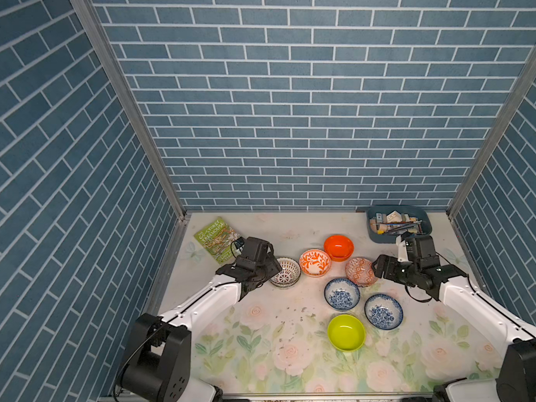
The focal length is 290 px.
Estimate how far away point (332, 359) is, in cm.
84.6
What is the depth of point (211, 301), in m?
0.542
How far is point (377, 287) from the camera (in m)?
1.003
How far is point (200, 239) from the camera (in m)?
1.110
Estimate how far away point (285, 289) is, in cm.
94.9
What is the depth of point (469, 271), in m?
1.050
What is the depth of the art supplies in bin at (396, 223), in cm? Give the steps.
Endpoints: (369, 223), (422, 223)
Physical size ≈ 21.8 cm
Apparent size = 422 − 369 = 53 px
Depth = focal length × physical size ÷ apparent size = 290 × 21.8 ÷ 53 = 119.3 cm
